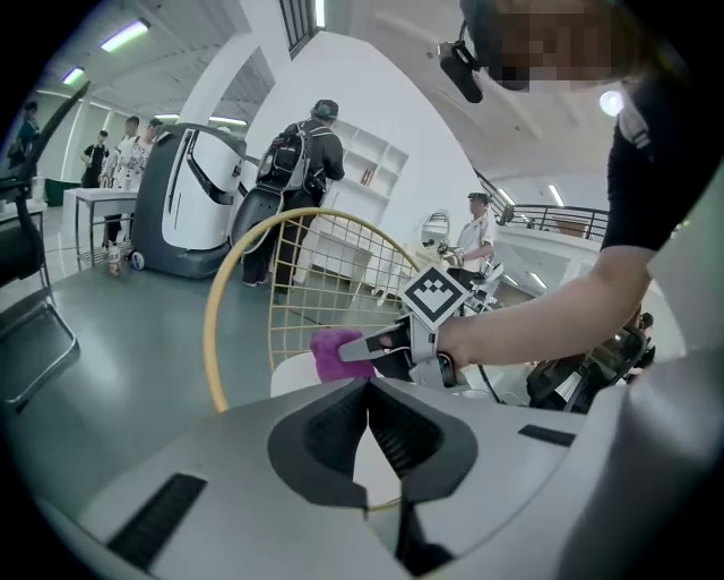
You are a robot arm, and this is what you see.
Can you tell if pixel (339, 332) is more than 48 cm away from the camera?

no

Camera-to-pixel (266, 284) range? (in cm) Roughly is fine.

150 cm

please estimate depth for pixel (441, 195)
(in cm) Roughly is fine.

209 cm

